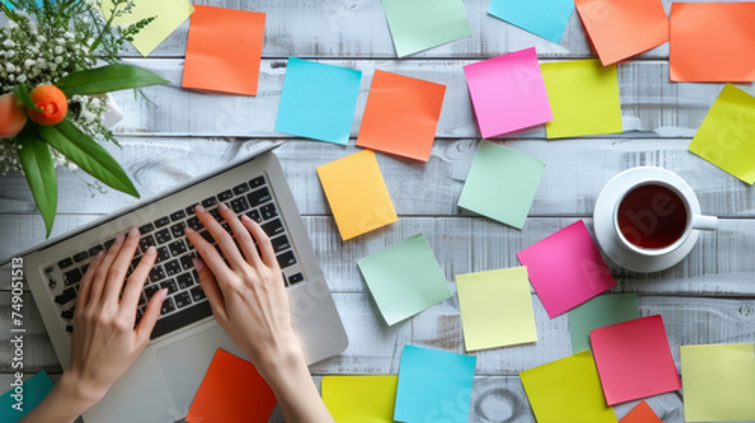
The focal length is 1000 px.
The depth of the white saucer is 1.013 m.
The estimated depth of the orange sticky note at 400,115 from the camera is 1.033 m.
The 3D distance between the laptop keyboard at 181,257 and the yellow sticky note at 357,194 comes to 0.188 m.
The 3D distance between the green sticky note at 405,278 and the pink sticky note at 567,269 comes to 0.167 m.
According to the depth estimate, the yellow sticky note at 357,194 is 1.031 m from the camera.
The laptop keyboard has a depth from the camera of 0.990 m.
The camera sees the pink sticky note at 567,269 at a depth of 1.033 m.
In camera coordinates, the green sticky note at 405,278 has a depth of 1.033 m.
